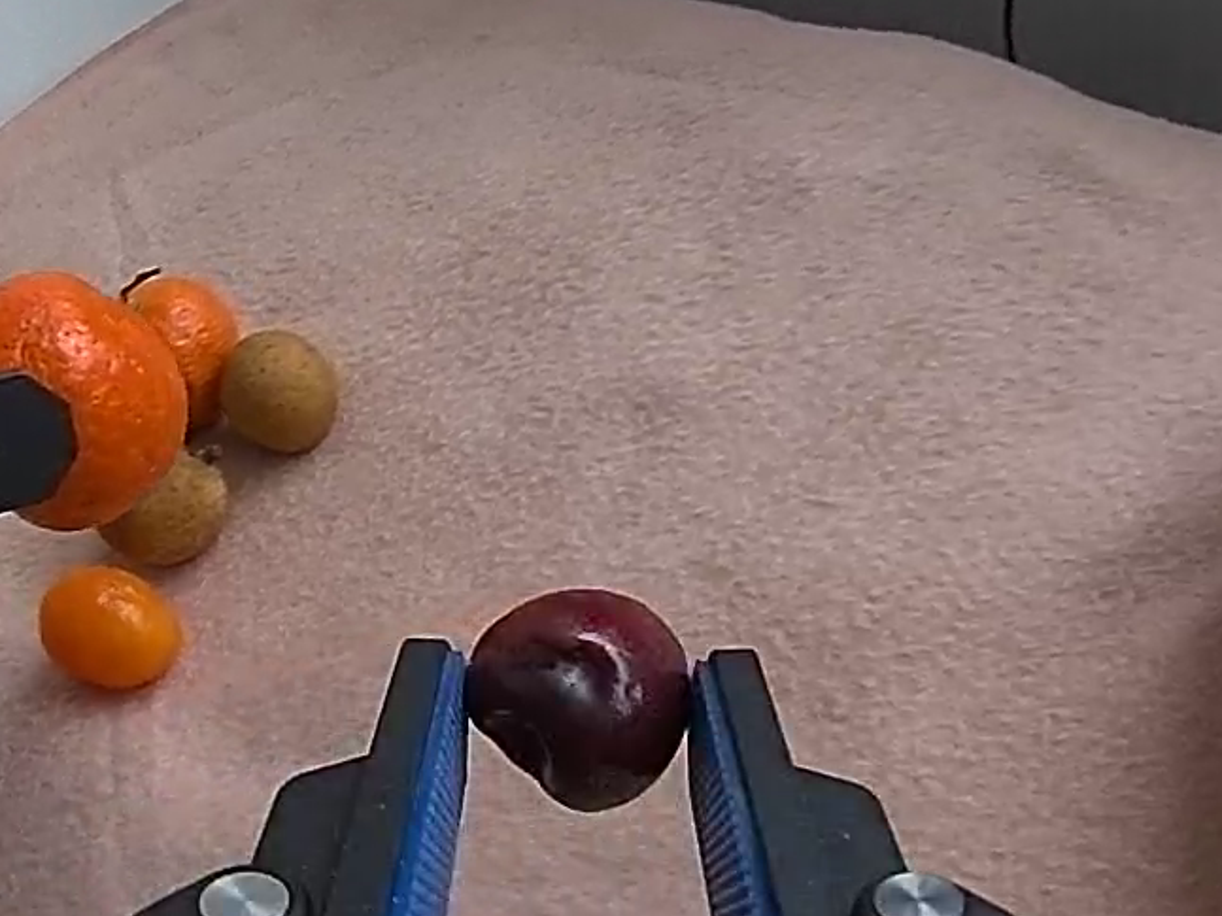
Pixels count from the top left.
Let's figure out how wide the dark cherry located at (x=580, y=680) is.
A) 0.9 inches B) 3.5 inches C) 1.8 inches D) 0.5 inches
A)
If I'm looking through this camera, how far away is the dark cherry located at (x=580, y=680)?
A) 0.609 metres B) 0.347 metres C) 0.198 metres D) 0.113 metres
D)
